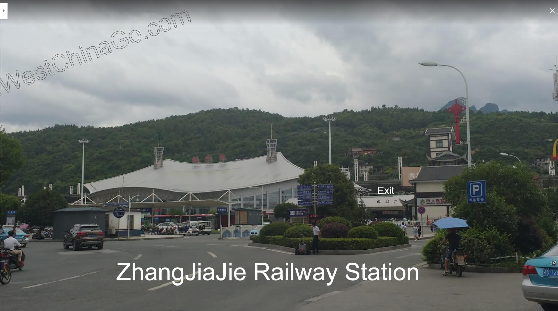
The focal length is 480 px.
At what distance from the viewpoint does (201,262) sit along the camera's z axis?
697 inches

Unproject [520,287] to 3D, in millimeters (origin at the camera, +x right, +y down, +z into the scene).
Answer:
(5733, 3117, 11414)

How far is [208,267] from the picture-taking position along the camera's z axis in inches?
623

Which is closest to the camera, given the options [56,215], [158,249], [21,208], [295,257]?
[295,257]

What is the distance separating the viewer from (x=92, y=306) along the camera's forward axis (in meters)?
9.16

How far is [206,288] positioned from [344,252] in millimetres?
11610

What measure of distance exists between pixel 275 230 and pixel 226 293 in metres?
18.6

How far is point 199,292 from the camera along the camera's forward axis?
10680 millimetres

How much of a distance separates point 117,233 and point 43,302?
3710 cm

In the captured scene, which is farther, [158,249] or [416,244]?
[416,244]

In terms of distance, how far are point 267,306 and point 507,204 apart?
14759mm

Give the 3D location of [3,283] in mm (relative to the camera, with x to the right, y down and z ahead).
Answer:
(-6980, 3256, 12203)

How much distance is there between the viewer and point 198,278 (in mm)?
13055

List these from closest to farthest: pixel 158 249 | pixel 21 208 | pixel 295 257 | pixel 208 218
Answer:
pixel 295 257 < pixel 158 249 < pixel 21 208 < pixel 208 218

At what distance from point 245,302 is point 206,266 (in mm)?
6946

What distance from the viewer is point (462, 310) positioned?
345 inches

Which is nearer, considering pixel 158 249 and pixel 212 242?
pixel 158 249

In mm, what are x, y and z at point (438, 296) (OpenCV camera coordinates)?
(3436, 3038, 10383)

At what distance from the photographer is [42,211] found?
48.9 metres

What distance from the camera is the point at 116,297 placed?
403 inches

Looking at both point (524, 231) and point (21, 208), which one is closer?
point (524, 231)

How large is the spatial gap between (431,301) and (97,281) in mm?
8707

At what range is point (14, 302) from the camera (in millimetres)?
9672
